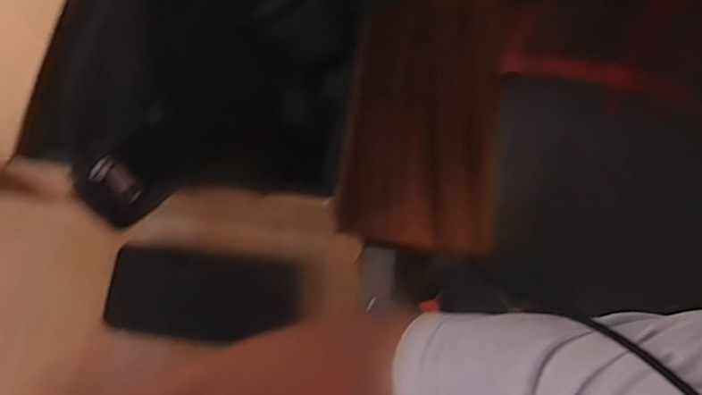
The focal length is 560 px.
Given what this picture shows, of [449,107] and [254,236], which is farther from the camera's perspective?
[449,107]

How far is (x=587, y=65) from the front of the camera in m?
1.246

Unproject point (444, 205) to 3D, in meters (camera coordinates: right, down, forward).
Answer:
(0.085, 0.007, 0.515)

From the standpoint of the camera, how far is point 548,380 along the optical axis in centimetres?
33.5

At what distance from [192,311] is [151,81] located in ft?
0.703

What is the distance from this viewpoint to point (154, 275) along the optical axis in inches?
19.88

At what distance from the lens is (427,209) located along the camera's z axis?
1.684ft

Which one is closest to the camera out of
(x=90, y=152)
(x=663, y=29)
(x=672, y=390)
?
(x=672, y=390)

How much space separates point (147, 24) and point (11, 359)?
312 mm

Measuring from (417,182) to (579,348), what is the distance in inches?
8.83

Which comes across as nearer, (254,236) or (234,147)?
(234,147)

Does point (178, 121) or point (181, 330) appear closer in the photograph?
point (178, 121)

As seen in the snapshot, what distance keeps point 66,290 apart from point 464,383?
1.240 ft

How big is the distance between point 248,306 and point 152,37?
10.35 inches

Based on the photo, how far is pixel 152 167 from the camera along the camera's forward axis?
0.416m

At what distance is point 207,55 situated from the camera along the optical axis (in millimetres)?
434

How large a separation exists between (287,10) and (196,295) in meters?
0.270

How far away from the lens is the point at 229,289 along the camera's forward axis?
1.783 ft

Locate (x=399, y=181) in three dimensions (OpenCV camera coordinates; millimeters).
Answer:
(45, -14, 519)

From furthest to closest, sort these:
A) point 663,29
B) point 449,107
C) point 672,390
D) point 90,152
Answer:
point 663,29 > point 449,107 > point 90,152 > point 672,390

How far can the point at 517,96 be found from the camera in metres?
1.292

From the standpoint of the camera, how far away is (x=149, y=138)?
419mm

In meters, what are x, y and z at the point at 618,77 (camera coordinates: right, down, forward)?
(0.599, -0.269, 1.265)
